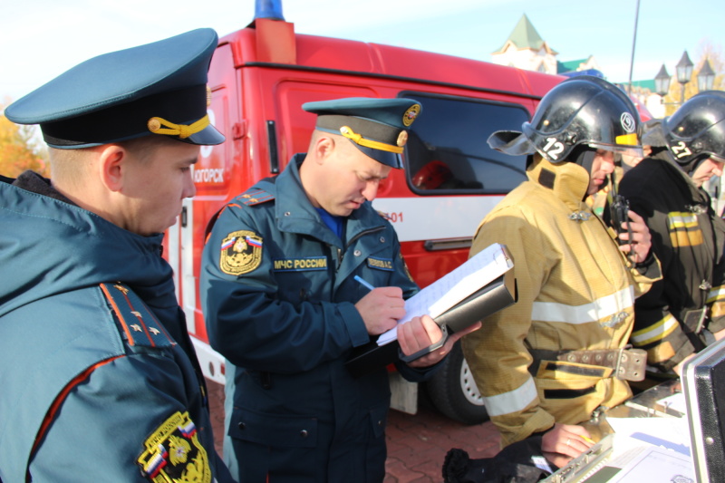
From where the camera is, is the clipboard the more distant one compared to the gold cord on cap at (368,141)?
[A] No
[B] Yes
Answer: A
Estimate the distance from the camera to the black firefighter helmet at (575,122).
[A] 4.7 ft
[B] 2.9 ft
Answer: A
Could you work out the distance between the clipboard at (447,323) and the firefighter in tan jacket at (564,275)?
[A] 0.6 ft
[B] 1.5 ft
[C] 1.0 ft
Answer: C
Tell me how far into the scene the firefighter in tan jacket at (564,275) sits, measured from the camera.
[A] 2.0 ft
[B] 4.3 ft
Answer: B
For my depth test, please say which of the spot at (526,211) and the spot at (165,202) is the farther object.
[A] the spot at (526,211)
[B] the spot at (165,202)
Answer: A
What depth does the camera see the spot at (384,308) at?
[A] 2.6 ft
[B] 4.0 ft
Answer: B
